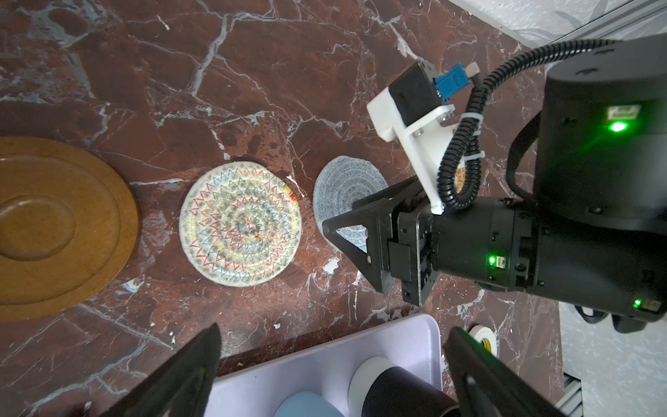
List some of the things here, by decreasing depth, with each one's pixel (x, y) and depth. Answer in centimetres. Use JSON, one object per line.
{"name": "lavender plastic tray", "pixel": [412, 343], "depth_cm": 30.8}
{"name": "black and white cup", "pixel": [379, 387], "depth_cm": 23.2}
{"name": "colorful woven coaster", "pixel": [240, 224], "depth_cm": 21.3}

